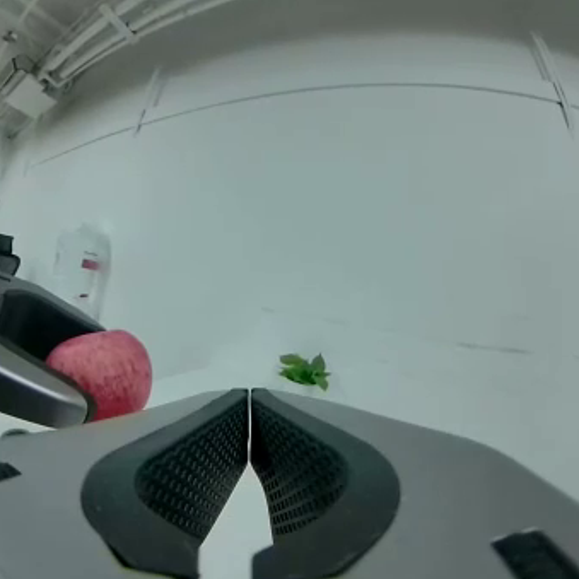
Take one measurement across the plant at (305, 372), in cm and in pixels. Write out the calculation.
Actual size ≈ 16.6 cm
Edge pixels: (280, 372), (330, 372)
Size in pixels = 330 - 280 = 50 px
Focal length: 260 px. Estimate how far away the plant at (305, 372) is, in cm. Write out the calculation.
Depth = focal length × actual size / size in pixels = 260 × 16.6 / 50 = 86.3 cm
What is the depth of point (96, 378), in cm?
13.3
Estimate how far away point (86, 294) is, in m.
1.415
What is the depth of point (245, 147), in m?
1.204
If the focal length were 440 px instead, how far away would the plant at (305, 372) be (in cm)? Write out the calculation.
Depth = focal length × actual size / size in pixels = 440 × 16.6 / 50 = 146.1 cm
